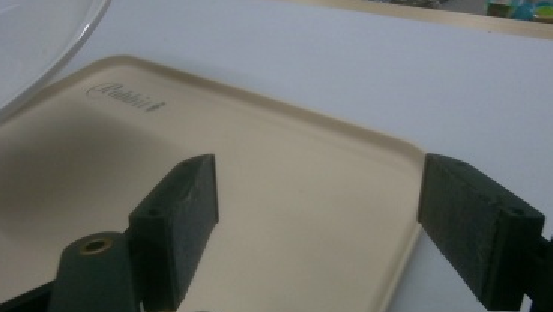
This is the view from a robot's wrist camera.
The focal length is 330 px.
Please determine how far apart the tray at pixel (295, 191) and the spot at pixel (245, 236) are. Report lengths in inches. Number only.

1.8

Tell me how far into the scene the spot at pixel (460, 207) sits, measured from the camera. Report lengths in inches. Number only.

3.2

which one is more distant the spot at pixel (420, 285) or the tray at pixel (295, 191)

tray at pixel (295, 191)

